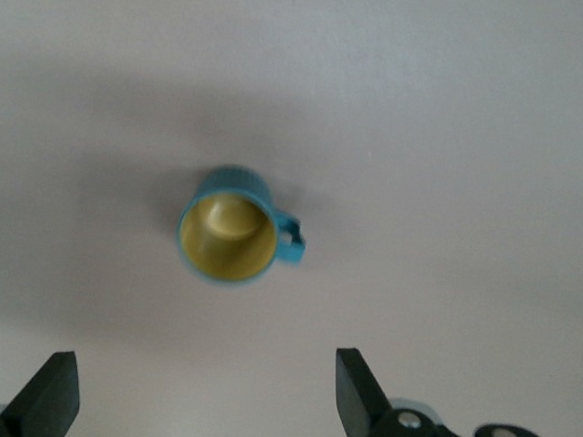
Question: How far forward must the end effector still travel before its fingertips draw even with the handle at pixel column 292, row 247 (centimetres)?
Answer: About 23 centimetres.

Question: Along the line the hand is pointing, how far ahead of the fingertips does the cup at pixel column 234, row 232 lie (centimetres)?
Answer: Around 27 centimetres forward.

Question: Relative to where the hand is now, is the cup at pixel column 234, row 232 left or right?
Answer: Right, as far as I can tell.

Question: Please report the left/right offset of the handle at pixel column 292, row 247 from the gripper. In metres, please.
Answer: It's 0.06 metres right.

